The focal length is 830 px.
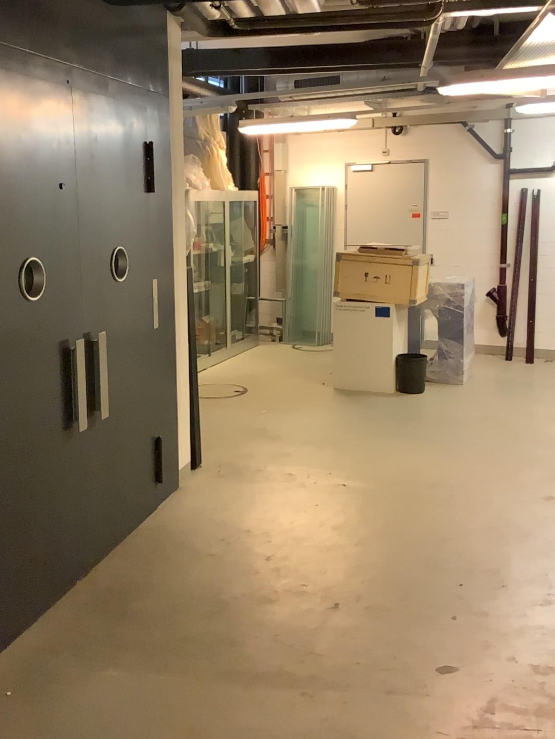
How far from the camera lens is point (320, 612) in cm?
386

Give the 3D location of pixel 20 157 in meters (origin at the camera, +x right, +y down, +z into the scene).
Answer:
(-1.09, -0.90, 3.42)

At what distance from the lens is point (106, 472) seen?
176 inches

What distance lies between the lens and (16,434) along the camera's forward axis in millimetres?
3592

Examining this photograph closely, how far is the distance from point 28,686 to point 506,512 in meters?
2.88

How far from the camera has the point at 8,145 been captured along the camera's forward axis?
3325 millimetres

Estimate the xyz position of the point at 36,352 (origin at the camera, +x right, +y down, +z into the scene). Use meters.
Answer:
(-1.09, -0.08, 3.71)

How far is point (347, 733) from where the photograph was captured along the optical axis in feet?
9.89

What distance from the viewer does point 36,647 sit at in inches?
139

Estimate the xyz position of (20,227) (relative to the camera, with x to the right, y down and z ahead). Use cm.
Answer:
(-111, -61, 349)

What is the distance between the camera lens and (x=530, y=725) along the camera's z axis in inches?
121

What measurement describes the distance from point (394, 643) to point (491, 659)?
39 centimetres

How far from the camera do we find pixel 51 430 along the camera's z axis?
12.7ft

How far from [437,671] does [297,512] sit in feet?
5.79

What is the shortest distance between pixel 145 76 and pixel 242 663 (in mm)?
2350

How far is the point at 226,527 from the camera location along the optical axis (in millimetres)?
4823
